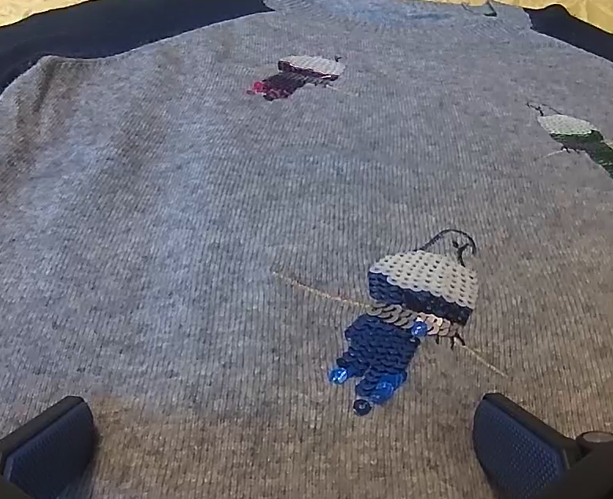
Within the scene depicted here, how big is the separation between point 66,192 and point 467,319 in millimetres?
152

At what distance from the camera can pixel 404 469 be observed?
0.131 m

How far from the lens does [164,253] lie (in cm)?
18.8

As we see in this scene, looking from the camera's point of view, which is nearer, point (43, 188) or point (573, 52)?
point (43, 188)

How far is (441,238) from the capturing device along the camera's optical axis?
198mm

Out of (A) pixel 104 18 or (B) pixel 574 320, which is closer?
(B) pixel 574 320

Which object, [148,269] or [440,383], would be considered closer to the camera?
[440,383]

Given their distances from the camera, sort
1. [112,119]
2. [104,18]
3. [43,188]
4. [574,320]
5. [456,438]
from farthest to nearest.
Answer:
1. [104,18]
2. [112,119]
3. [43,188]
4. [574,320]
5. [456,438]

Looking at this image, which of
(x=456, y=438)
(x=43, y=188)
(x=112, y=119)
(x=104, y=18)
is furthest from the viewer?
(x=104, y=18)

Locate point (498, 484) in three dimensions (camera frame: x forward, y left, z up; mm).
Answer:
(127, -46, -56)

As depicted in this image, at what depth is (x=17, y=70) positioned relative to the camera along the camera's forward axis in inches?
11.59

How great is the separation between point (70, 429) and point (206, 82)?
20.5 centimetres

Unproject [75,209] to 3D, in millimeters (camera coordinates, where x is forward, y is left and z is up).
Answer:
(204, 84, 15)

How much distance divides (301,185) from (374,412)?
10.0 centimetres

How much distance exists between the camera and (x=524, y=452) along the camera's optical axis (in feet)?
0.355

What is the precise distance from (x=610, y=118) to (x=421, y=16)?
16.8 centimetres

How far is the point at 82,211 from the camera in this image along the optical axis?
8.02 inches

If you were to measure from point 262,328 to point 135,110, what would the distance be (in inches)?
5.77

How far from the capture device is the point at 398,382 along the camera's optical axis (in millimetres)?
151

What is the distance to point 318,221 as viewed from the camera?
0.663 feet

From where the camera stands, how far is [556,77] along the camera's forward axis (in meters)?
0.324

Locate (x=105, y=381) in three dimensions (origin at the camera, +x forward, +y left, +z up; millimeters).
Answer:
(148, 53, -35)
